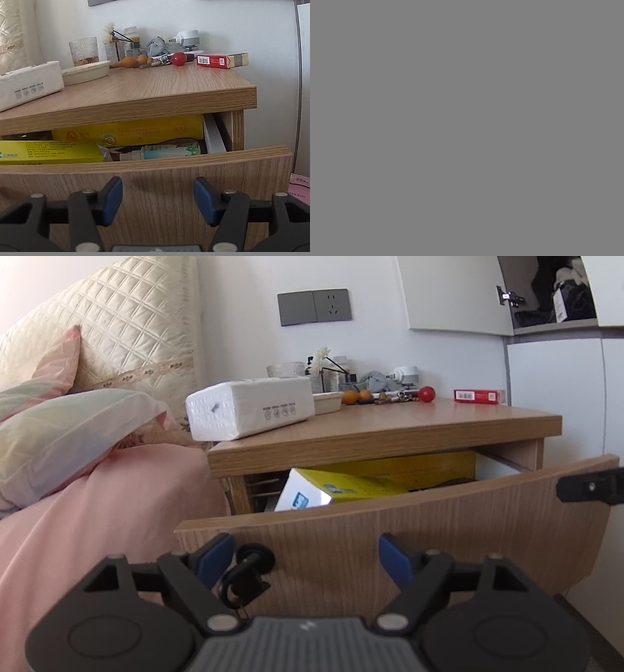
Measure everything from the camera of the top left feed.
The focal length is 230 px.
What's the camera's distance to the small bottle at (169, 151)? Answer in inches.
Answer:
14 in
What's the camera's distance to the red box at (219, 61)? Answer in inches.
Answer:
14 in
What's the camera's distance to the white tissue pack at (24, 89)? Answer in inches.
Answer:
14 in
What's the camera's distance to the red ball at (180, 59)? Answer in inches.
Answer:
18 in
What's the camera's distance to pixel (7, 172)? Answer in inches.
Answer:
7 in
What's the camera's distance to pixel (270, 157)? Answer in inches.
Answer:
5 in
